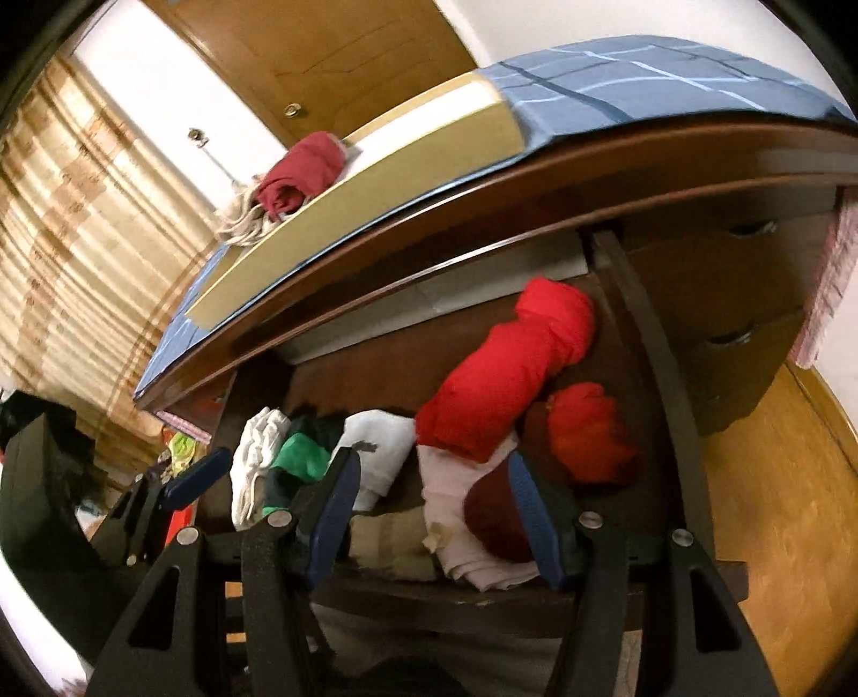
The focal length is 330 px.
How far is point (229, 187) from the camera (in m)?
1.109
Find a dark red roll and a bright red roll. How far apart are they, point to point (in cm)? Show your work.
Dark red roll: pixel (301, 172), depth ~ 24.5 cm
Bright red roll: pixel (504, 370), depth ~ 20.9 cm
Difference across the image ~ 24.6 cm
Depth difference = 24.5 - 20.9 = 3.6 cm
Total distance = sqrt(difference across the image**2 + depth difference**2) = sqrt(24.6**2 + 3.6**2) = 24.9 cm
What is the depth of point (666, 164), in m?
0.118
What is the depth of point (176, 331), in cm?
43.1
